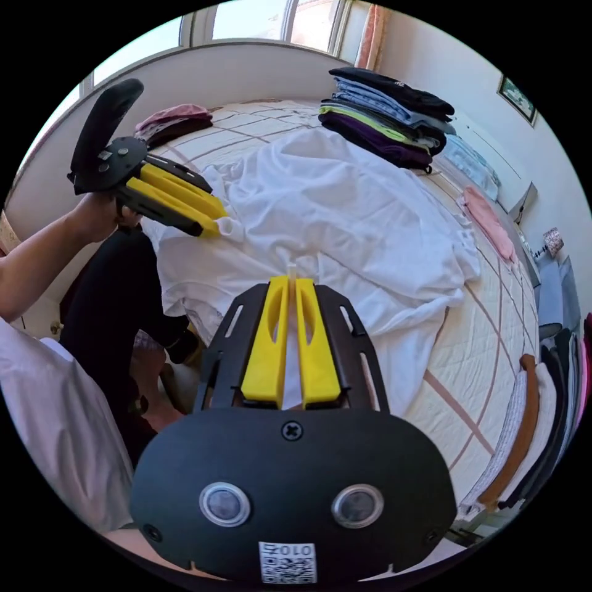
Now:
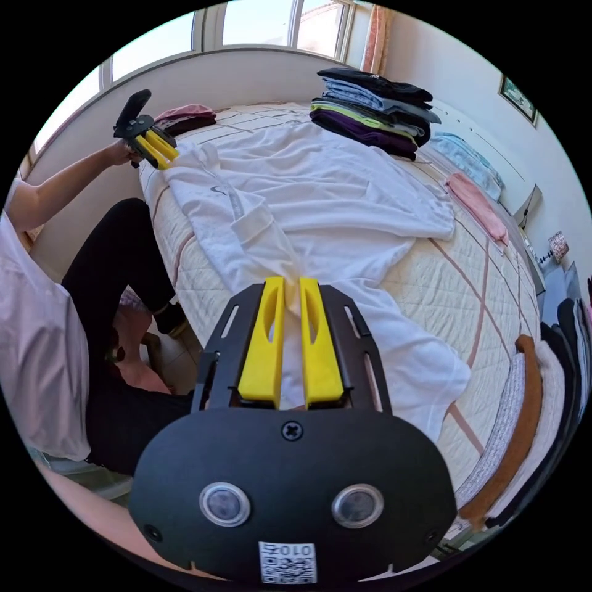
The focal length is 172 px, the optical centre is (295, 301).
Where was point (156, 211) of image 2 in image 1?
[168, 254]
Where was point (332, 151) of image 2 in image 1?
[364, 171]
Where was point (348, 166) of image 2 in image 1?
[389, 198]
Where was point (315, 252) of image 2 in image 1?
[392, 331]
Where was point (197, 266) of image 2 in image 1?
hidden
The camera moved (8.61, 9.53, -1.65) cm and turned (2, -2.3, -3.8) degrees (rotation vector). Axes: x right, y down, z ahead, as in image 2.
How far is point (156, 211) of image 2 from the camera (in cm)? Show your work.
Same point in image 1: (168, 254)
Lens distortion: too large to triangulate
Depth by eye ≈ 23.6 cm
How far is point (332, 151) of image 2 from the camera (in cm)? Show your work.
Same point in image 1: (364, 171)
Lens distortion: too large to triangulate
Depth by eye ≈ 28.7 cm
